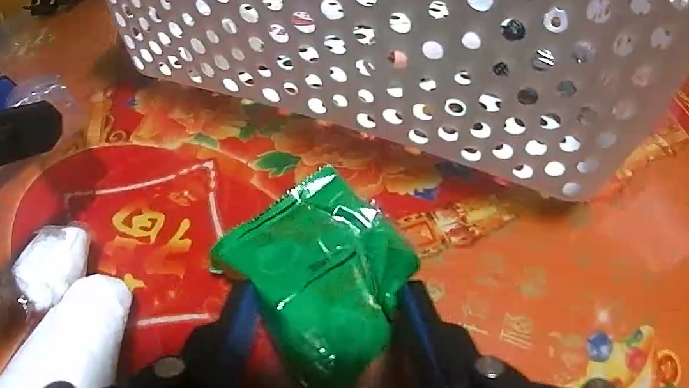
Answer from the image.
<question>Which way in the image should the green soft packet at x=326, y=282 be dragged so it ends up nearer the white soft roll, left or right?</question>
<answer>left</answer>
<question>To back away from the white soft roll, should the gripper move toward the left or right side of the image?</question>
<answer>right</answer>
